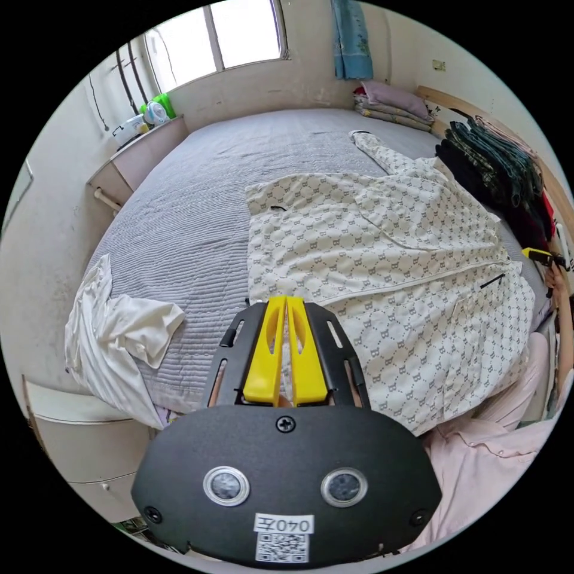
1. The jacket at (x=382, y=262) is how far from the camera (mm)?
263 millimetres.
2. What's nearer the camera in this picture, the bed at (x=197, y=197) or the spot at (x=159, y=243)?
The spot at (x=159, y=243).
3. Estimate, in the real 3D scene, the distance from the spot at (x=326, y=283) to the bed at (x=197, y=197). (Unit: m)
0.482 metres.
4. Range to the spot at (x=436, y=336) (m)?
0.200 metres.
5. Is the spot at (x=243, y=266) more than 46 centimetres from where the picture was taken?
Nope.
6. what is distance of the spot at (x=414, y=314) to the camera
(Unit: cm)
22.0 centimetres.
